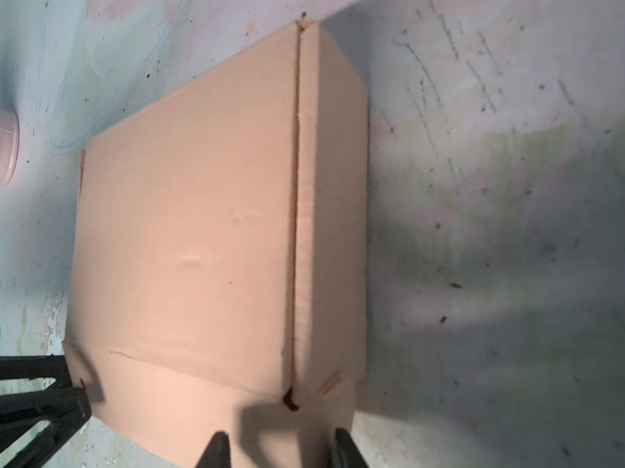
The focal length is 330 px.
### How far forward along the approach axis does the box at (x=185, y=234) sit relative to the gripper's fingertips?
4.5 centimeters

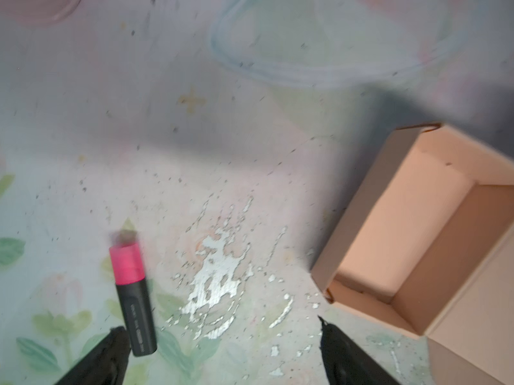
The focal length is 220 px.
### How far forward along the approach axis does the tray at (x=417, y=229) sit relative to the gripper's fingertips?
12.8 centimeters

